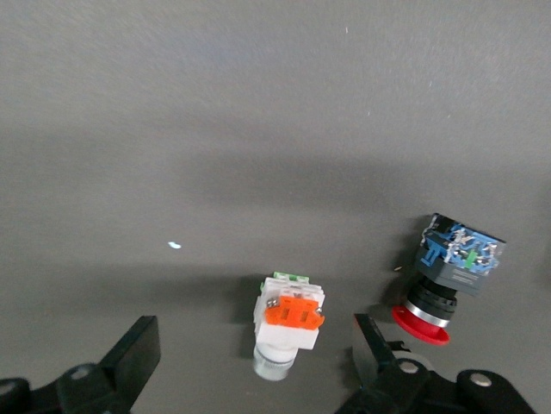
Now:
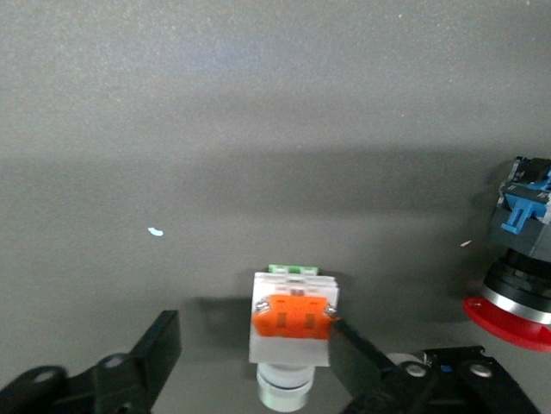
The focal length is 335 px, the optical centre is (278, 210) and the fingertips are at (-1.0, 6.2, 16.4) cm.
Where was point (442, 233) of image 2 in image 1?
[383, 259]
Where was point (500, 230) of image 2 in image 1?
[420, 262]
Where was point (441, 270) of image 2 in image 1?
[379, 285]
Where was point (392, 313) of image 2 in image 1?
[344, 310]
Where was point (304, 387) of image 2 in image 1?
[289, 363]
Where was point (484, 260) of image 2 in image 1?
[408, 281]
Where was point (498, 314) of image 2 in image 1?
[413, 319]
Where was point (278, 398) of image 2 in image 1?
[268, 369]
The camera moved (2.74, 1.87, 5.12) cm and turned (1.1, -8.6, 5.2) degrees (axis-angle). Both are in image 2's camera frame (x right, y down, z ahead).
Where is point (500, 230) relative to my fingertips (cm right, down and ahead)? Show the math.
In image 1: (420, 262)
Lens distortion: small
Without the rotation = (420, 262) rotated by (-1.1, 8.6, -5.2) degrees = (489, 257)
Shift in y = 257 - 230 = 27 px
Pixels from centre = 257 - 210 = 47 px
Depth = (focal length * move down - pixels from centre * move ahead) / shift = (335 * 1.87 - 47 * 5.12) / 27 = (626.45 - 240.64) / 27 = 385.81 / 27 = 14.3 cm
Right of the camera = (x - centre x) * depth / focal length = (500 - 278) * 14.3 / 335 = 9.5 cm
Down from the camera = (y - centre y) * depth / focal length = (230 - 210) * 14.3 / 335 = 0.9 cm
From the fingertips = (right, down, depth) - fingertips = (9.5, 0.9, 14.3) - (-1.0, 6.2, 16.4) = (10.5, -5.3, -2.1) cm
Between the fingers? no
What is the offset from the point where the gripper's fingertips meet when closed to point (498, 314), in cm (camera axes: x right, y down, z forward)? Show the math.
In image 1: (413, 319)
Lens distortion: small, but there's too little parallax to triangulate reliably
Estimated depth: about 14.5 cm
Right of the camera = (x - centre x) * depth / focal length = (498 - 278) * 14.5 / 335 = 9.5 cm
Down from the camera = (y - centre y) * depth / focal length = (314 - 210) * 14.5 / 335 = 4.5 cm
From the fingertips = (right, down, depth) - fingertips = (9.5, 4.5, 14.5) - (-1.0, 6.2, 16.4) = (10.5, -1.7, -1.9) cm
Between the fingers? no
